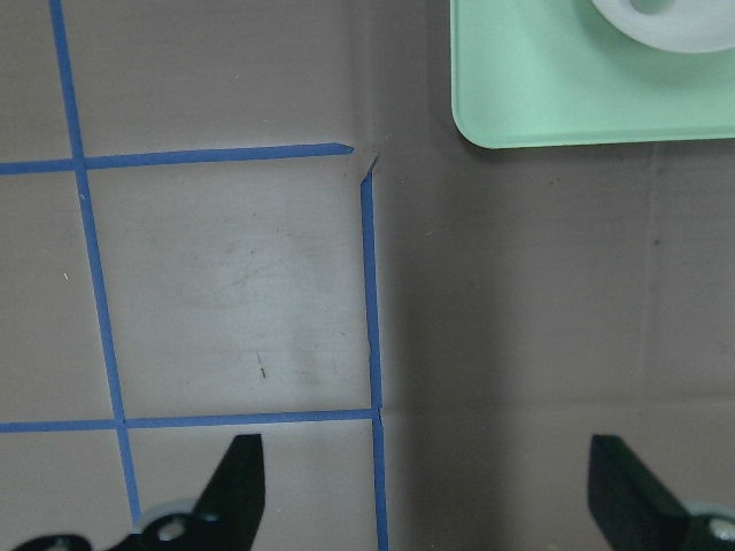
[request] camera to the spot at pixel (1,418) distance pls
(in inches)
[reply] approximately 19.8 inches
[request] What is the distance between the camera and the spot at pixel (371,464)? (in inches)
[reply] approximately 20.0 inches
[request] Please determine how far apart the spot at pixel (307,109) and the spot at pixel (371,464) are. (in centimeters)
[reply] approximately 32.6 centimeters
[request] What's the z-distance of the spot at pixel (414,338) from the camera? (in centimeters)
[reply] approximately 47.9 centimeters
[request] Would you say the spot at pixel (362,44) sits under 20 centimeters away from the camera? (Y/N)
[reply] N
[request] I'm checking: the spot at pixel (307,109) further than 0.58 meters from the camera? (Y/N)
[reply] N
